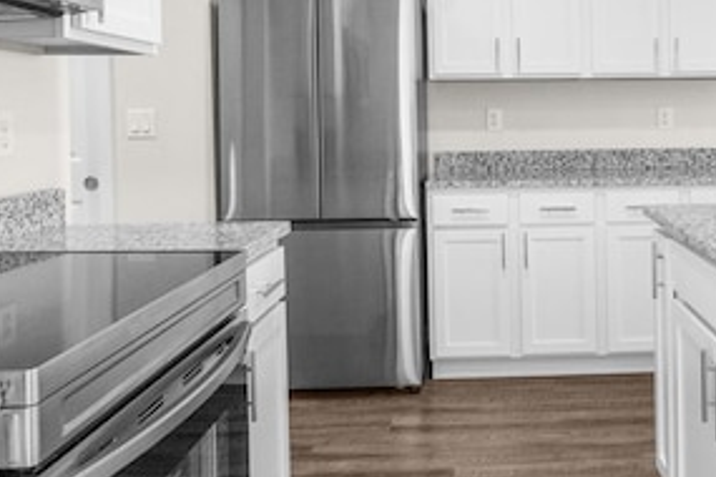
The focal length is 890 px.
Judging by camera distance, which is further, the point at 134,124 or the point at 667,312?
the point at 134,124

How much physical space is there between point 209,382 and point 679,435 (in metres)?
1.32

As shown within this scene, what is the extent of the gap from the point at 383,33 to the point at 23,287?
8.00 ft

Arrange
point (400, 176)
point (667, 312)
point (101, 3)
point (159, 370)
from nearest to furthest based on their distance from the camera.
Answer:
point (159, 370), point (101, 3), point (667, 312), point (400, 176)

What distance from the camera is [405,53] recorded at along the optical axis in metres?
3.78

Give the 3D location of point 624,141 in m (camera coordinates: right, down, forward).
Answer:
(1.36, -0.49, 4.38)

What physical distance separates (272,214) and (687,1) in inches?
84.6

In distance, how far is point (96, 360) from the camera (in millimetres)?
1232

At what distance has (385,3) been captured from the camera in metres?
3.76

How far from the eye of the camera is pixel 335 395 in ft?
13.2

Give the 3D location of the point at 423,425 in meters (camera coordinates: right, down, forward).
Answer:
(0.27, 0.71, 3.54)

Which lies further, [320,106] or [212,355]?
[320,106]

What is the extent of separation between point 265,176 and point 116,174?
2.21 ft

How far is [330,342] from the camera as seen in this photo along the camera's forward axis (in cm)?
398

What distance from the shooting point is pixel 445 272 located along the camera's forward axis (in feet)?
13.2

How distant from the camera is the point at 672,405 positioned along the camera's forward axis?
92.7 inches

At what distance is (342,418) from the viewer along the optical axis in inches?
146

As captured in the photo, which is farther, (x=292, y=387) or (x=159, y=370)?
(x=292, y=387)

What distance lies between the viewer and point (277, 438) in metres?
2.44

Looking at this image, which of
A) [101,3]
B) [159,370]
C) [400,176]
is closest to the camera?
[159,370]

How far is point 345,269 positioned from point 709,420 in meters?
2.16

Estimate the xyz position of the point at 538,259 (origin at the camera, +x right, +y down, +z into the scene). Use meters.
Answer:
(0.81, 0.10, 3.96)

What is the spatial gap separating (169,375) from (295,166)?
2478 mm
